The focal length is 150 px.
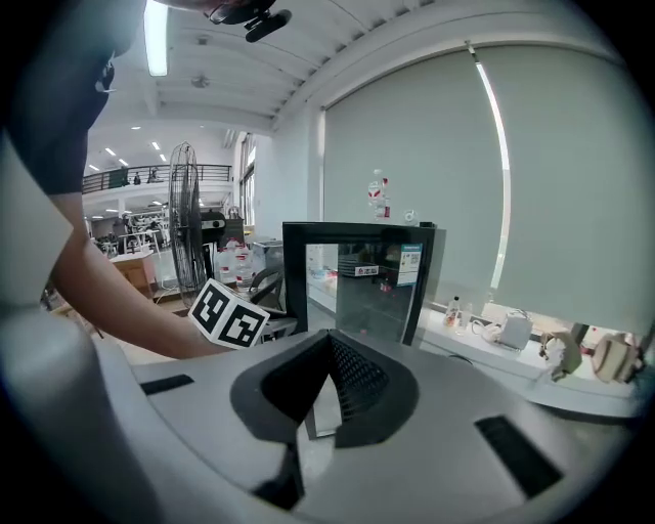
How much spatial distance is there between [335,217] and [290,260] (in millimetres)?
1532

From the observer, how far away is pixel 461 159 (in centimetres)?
75.2

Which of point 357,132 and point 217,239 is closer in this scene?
point 217,239

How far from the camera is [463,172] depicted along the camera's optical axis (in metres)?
0.766

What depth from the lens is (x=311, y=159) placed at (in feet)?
5.449

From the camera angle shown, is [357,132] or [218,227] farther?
[357,132]

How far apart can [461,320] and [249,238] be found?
372.3 cm

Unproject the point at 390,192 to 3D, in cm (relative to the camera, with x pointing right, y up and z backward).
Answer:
(50.5, 53.7, -121.0)

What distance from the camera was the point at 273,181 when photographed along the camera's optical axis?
2.413 m

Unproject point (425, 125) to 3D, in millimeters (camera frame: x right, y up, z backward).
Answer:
(722, 1001, -858)

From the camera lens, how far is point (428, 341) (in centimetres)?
90.1

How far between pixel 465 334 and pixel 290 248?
120.7 centimetres

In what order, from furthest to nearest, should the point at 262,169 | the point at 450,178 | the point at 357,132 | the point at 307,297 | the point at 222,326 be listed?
the point at 262,169, the point at 357,132, the point at 450,178, the point at 307,297, the point at 222,326

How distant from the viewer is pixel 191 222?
515 mm

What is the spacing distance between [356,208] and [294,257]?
133.9 centimetres

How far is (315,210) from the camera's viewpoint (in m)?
1.835

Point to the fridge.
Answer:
(358, 282)

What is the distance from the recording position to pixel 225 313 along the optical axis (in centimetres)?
16.6
